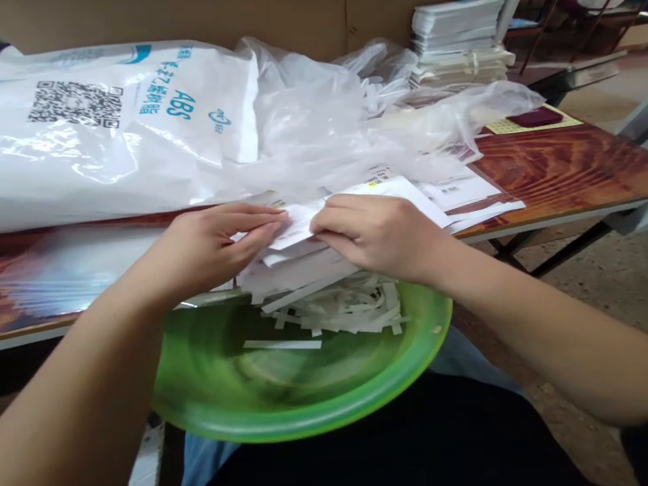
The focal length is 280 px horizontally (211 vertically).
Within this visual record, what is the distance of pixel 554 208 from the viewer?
317 mm

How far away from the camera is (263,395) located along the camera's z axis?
0.354 metres

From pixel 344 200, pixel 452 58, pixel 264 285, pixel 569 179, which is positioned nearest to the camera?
pixel 344 200

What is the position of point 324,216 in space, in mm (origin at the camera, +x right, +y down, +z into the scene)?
(1, -26, 203)

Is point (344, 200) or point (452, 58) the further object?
point (452, 58)

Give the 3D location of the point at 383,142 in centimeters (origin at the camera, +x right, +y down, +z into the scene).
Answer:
(7.7, -17.2, 33.7)

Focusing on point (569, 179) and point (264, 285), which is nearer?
point (264, 285)

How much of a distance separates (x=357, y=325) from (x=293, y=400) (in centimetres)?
12.7

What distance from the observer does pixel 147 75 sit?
1.089ft

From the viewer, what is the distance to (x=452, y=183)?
1.184 feet

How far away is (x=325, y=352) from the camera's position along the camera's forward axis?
39.1cm

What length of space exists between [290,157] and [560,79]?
34.10 inches

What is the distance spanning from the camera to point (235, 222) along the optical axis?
0.235m

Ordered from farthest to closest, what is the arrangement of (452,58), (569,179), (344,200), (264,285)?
(452,58), (569,179), (264,285), (344,200)

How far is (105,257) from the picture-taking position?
35.1cm

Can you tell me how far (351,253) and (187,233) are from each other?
0.393ft

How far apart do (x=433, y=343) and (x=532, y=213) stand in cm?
23.3

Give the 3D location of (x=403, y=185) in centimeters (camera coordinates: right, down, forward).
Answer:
(10.3, -9.9, 34.4)

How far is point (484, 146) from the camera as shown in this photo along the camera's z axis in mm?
412

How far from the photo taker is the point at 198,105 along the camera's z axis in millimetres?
338

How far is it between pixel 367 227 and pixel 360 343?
0.281 m

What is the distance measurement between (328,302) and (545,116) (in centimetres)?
56.6
